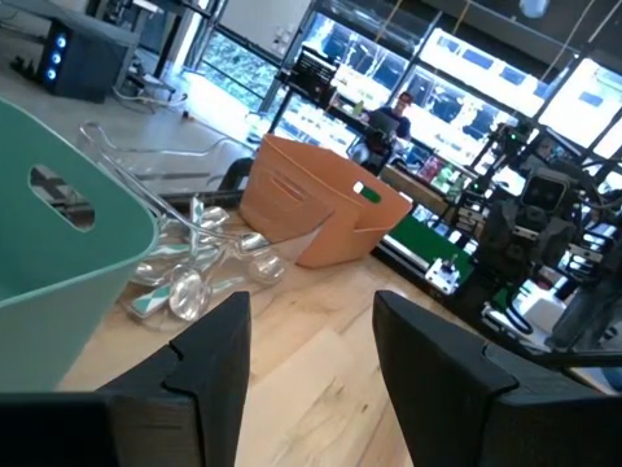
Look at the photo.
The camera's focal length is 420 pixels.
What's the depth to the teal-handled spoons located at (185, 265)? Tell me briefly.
The depth of the teal-handled spoons located at (185, 265) is 0.41 m.

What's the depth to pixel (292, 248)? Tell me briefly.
The depth of pixel (292, 248) is 0.54 m.

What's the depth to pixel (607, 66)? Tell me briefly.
The depth of pixel (607, 66) is 4.37 m.

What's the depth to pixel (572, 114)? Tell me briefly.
The depth of pixel (572, 114) is 4.53 m.

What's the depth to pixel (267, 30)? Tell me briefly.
The depth of pixel (267, 30) is 4.80 m.

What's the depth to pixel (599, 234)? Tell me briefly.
The depth of pixel (599, 234) is 0.55 m.

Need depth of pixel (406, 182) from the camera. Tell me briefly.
The camera is separated from pixel (406, 182) by 2.10 m.

